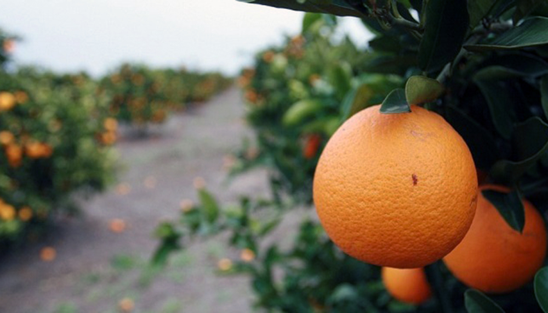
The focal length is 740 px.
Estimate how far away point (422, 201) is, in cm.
67.5
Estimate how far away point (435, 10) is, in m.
0.692
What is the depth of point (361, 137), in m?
0.690
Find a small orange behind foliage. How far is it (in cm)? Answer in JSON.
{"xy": [406, 284], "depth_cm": 94.8}
